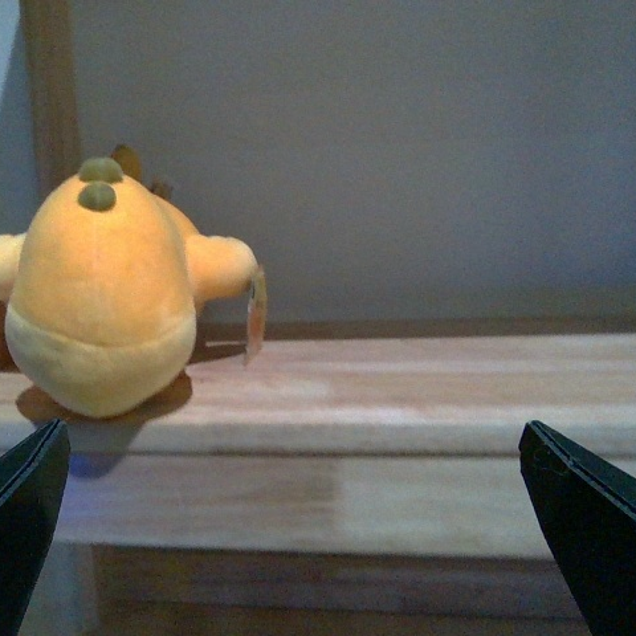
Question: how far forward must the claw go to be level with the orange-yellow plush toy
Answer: ~0.139 meters

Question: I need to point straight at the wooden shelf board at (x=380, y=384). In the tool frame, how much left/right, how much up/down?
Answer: right: 0.071 meters, down: 0.120 meters

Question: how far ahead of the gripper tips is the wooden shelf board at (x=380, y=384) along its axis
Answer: ~0.179 meters

